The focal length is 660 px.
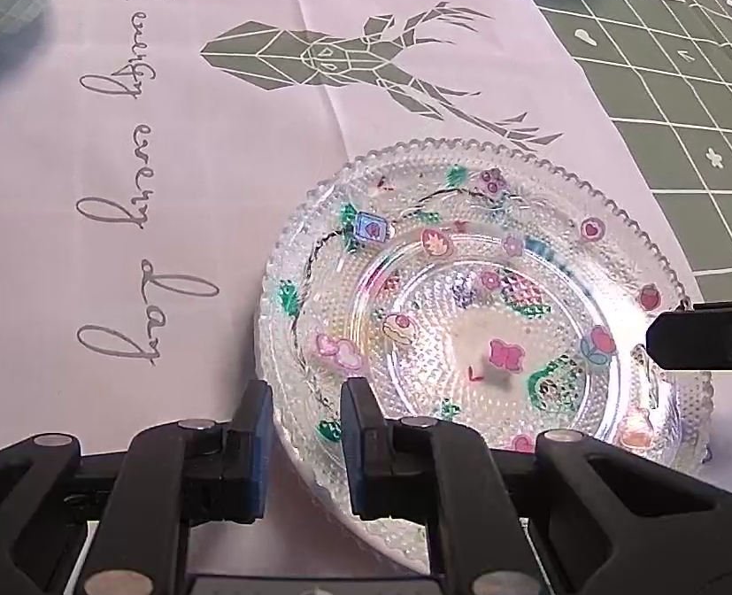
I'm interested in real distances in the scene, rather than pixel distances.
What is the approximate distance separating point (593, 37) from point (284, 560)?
342 mm

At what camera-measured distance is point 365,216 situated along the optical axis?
8.09 inches

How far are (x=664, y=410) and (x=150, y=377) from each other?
0.16 metres

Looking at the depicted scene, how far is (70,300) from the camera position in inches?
7.44

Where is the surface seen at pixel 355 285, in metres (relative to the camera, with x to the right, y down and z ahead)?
(-0.003, -0.004, 0.196)

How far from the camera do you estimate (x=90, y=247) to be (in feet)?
0.66

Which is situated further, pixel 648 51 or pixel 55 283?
pixel 648 51

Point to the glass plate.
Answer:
(480,302)

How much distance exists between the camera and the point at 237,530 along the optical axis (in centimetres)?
16.7

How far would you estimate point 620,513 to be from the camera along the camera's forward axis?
7.4 centimetres

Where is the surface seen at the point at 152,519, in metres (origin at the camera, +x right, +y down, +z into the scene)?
(-0.025, 0.027, 0.073)

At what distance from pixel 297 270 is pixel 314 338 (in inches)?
0.82

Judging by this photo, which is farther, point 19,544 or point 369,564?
point 369,564

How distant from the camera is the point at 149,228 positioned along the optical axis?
0.690ft

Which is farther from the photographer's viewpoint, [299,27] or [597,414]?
[299,27]

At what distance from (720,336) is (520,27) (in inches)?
9.01

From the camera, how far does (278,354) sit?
174mm

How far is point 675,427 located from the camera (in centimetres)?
19.5
